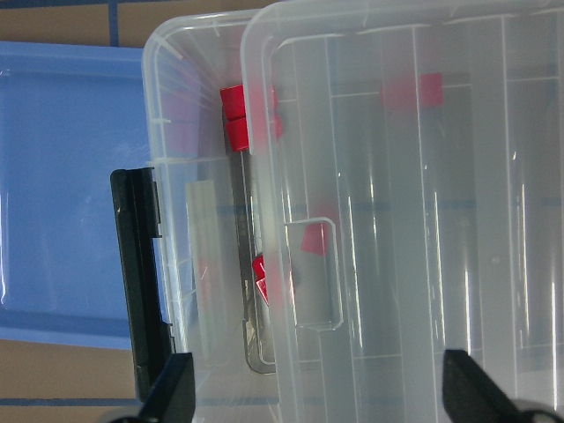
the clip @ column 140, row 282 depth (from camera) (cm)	31.2
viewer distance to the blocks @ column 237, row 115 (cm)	43.4
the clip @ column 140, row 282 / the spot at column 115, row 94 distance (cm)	26.3
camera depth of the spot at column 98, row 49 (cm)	45.1
